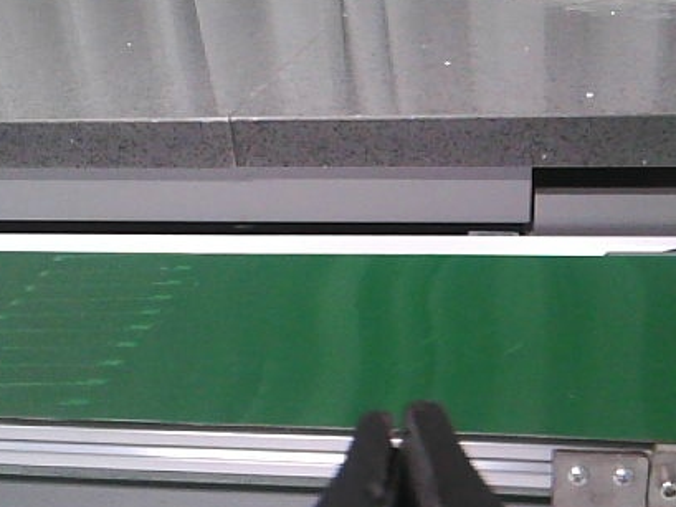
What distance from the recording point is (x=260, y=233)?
0.656m

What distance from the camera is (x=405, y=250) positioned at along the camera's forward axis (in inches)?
23.74

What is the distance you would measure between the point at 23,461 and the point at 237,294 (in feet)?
0.398

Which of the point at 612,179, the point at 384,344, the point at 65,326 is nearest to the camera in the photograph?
the point at 384,344

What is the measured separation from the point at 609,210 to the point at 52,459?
1.393 feet

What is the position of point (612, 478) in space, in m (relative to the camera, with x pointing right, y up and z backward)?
(0.099, -0.081, -0.288)

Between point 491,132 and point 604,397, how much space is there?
29.4cm

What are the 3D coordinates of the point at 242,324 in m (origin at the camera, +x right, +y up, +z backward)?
(-0.044, -0.033, -0.383)

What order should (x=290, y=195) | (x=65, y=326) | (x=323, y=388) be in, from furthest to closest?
(x=290, y=195)
(x=65, y=326)
(x=323, y=388)

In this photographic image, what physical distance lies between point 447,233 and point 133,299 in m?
0.290

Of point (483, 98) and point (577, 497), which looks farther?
point (483, 98)

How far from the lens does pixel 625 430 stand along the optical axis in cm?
29.2

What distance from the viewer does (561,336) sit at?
351 mm

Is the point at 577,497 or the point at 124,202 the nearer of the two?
the point at 577,497

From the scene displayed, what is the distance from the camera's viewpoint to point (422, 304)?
1.270ft

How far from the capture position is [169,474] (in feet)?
1.086

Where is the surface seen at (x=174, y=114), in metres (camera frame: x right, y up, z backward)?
(-0.123, 0.105, -0.623)

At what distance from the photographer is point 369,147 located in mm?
590

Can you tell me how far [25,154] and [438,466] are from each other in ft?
2.016

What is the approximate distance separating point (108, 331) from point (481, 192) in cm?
31.5

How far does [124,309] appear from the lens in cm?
40.6

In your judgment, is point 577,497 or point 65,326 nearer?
point 577,497

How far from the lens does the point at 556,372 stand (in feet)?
1.076
